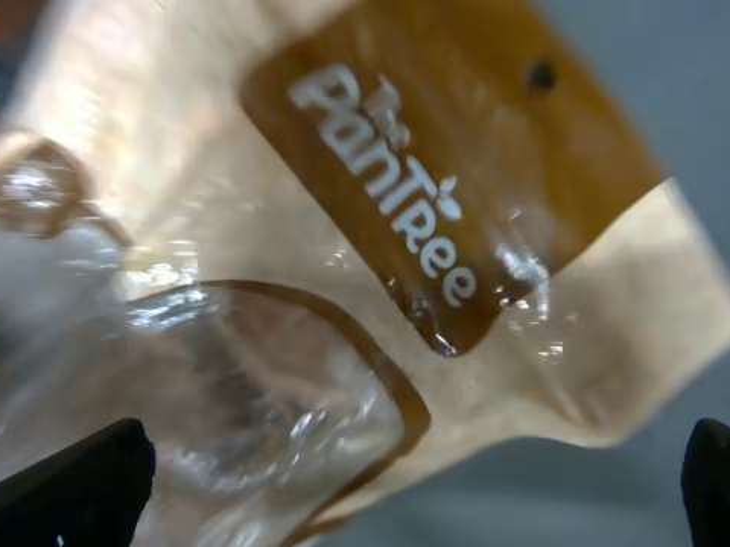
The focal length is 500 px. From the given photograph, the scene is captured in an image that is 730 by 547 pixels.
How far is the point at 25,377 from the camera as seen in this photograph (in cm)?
12.8

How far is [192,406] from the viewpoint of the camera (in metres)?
0.123

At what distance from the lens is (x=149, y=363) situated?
0.409ft

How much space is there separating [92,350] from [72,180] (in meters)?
0.042

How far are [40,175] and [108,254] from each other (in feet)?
0.079

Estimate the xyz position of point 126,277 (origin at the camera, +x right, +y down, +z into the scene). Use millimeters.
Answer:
(-58, 1, 125)

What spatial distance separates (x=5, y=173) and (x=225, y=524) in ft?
0.329

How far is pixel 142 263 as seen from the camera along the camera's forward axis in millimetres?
123

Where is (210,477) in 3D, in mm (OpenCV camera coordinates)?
(-37, 50, 122)

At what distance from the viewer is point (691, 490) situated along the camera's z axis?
7.5cm

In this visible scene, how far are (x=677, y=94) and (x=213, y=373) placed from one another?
0.132 metres

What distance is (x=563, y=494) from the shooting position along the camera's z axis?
13.5 cm

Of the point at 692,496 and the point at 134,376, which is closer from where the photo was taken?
the point at 692,496

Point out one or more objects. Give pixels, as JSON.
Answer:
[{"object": "pouch", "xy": [362, 260]}]

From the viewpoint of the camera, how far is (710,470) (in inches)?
2.78

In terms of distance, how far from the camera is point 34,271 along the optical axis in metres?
0.127

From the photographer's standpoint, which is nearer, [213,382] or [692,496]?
[692,496]
